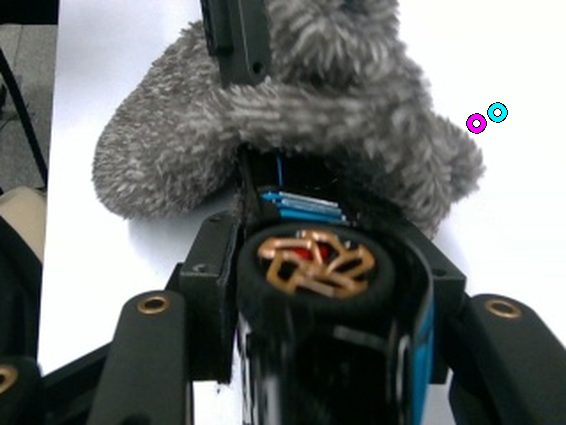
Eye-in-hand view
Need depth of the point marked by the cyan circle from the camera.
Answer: 230 mm.
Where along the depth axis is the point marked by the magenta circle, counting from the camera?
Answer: 226 mm.
